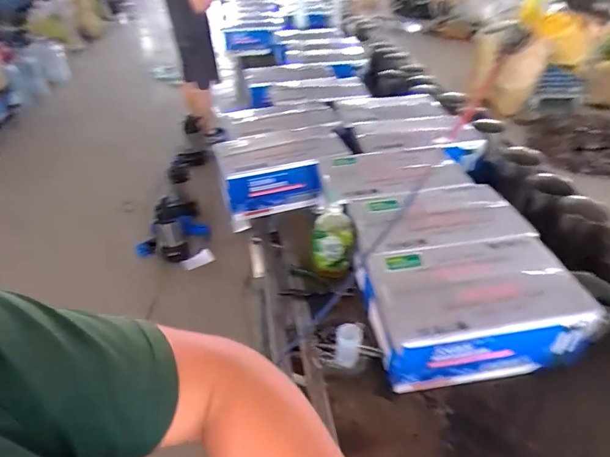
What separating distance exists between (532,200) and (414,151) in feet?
1.236

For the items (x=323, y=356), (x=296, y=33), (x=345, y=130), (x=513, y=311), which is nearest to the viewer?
(x=513, y=311)

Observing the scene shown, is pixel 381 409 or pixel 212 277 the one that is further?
pixel 212 277

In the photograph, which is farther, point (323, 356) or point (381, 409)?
point (323, 356)

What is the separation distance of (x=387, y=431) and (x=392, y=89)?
153.0 cm

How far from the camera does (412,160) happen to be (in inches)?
51.61

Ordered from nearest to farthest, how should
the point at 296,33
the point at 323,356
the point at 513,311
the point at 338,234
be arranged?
the point at 513,311, the point at 323,356, the point at 338,234, the point at 296,33

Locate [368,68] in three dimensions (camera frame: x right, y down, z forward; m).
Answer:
(0.328, -0.820, 2.119)

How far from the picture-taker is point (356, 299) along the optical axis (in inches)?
39.83

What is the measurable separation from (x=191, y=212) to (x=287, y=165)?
62.65 inches

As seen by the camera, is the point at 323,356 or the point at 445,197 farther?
the point at 445,197

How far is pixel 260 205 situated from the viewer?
1.342m

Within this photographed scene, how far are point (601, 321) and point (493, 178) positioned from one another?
665 millimetres

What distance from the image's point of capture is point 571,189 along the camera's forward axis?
3.867 ft

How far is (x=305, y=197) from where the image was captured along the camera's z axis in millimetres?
1342

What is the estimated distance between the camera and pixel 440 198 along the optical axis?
109.6cm

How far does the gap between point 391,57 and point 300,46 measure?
638mm

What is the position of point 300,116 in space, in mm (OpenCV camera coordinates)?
(-17, -424, 1563)

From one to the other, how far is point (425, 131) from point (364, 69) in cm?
84.8

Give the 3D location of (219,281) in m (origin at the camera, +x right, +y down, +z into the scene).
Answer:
(-0.487, 0.305, 2.359)

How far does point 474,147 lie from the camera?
1343 millimetres

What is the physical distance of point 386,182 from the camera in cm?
117.6

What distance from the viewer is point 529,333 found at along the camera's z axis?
788mm
